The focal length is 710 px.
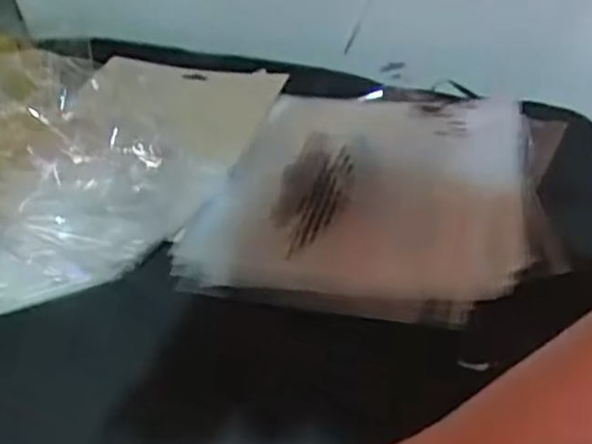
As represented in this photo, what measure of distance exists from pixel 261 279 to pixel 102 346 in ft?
0.37

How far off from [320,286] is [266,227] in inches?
2.98

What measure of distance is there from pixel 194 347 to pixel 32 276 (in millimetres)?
129

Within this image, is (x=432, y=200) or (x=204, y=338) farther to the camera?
(x=432, y=200)

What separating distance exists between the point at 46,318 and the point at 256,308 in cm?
14.3

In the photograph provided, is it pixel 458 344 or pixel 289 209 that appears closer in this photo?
pixel 458 344

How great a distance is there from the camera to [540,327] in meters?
0.42

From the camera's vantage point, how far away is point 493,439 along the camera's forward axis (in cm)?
32.9

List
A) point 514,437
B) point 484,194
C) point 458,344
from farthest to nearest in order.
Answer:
point 484,194, point 458,344, point 514,437

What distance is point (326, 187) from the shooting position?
0.55 metres

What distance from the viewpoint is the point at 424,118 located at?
0.59 metres

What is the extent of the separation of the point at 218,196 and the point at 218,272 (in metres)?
0.08

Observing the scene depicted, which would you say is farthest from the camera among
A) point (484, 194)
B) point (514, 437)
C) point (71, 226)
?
point (484, 194)

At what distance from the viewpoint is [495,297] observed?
1.432 ft

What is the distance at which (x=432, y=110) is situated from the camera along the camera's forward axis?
597 millimetres

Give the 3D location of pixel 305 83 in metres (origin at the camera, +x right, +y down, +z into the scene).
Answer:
(0.009, -0.135, 0.693)

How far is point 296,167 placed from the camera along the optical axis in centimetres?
56.0

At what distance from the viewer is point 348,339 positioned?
0.44 meters

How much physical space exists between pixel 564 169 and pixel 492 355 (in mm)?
189

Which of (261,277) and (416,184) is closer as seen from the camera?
(261,277)

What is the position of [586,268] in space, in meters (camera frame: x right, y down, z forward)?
(0.190, 0.030, 0.455)

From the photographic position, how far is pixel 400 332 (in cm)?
43.4

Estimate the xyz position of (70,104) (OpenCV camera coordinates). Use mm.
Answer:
(-174, -91, 558)
